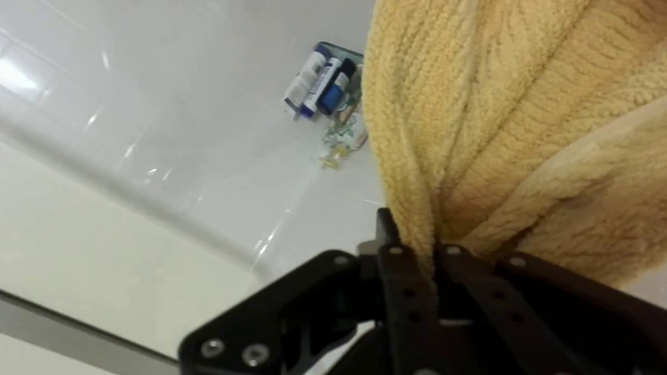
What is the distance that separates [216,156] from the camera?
111.7 centimetres

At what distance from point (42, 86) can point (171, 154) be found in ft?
1.09

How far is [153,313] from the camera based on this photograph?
3.735ft

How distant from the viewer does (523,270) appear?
11.6 cm

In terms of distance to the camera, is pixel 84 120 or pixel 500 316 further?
pixel 84 120

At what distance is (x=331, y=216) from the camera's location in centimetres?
111.0

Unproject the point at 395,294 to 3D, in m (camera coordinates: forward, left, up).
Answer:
(0.097, -0.015, -0.027)

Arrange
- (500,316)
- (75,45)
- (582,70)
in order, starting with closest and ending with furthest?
(500,316) < (582,70) < (75,45)

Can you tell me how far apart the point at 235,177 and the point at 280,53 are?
384mm

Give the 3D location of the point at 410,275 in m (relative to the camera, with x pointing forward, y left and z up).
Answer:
(0.109, -0.021, -0.025)

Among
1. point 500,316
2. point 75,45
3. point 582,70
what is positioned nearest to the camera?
point 500,316

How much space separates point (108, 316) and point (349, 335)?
1.21 m

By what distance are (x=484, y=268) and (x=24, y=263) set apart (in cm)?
124.3

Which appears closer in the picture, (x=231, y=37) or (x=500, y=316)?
(x=500, y=316)

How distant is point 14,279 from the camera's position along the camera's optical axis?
3.326 ft

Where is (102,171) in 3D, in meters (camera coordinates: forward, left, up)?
(1.033, 0.610, 0.042)

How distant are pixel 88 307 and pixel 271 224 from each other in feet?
1.79

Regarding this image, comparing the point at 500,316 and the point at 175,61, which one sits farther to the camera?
the point at 175,61

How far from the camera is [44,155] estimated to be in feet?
3.23

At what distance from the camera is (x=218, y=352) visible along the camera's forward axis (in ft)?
0.27

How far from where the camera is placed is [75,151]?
3.298 feet

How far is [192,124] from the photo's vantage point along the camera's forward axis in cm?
108.3

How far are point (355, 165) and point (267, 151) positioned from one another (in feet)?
0.87
